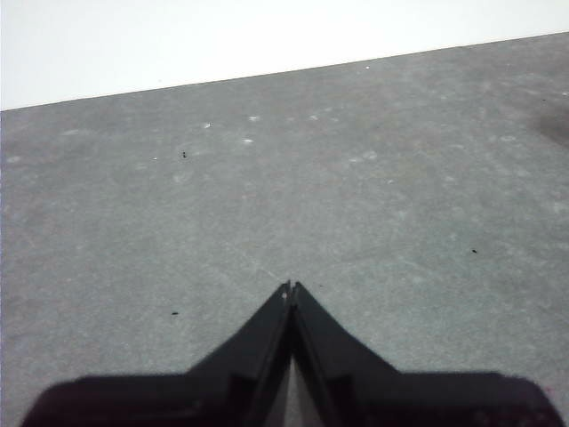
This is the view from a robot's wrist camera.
(1) Judging by depth only, is pixel 407,212 nearer to the viewer than pixel 222,139? Yes or no?
Solution: Yes
(2) At which pixel can you see the table, and how far away, in m?
Solution: 356,197, 0.375 m
